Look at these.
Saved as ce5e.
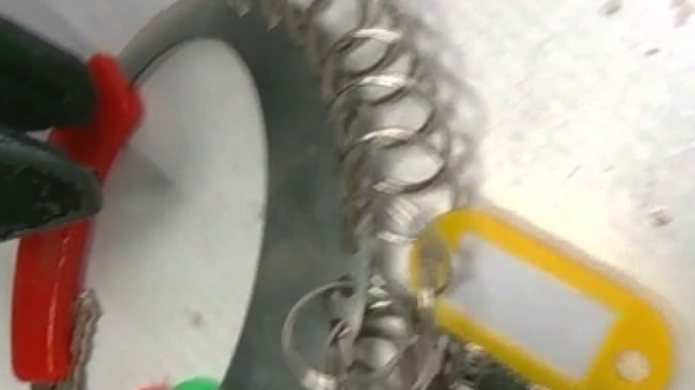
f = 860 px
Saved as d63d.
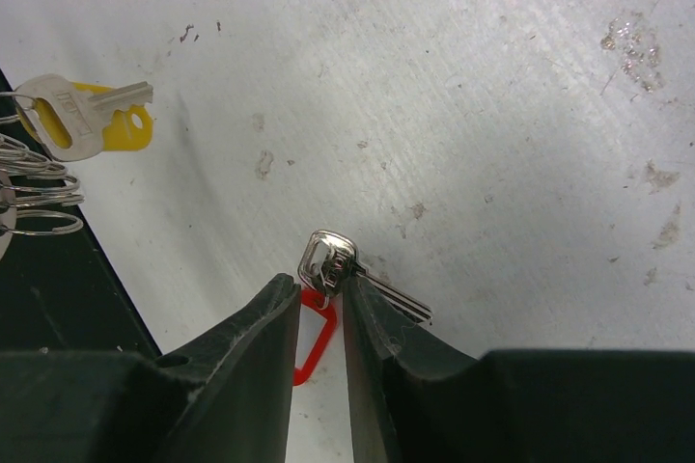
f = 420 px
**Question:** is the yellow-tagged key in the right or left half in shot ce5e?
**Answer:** right

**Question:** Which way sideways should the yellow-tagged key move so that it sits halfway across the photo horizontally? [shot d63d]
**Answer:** right

